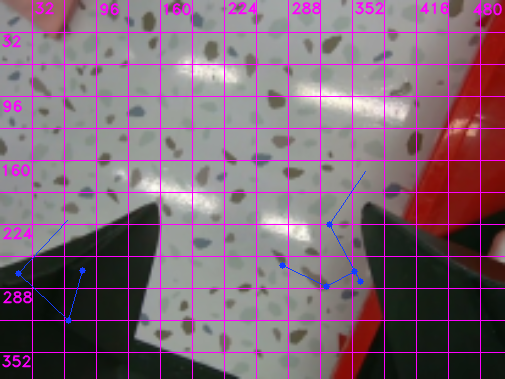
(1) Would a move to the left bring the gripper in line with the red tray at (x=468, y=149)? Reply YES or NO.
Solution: NO.
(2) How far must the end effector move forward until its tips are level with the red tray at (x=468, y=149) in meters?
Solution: 0.118m.
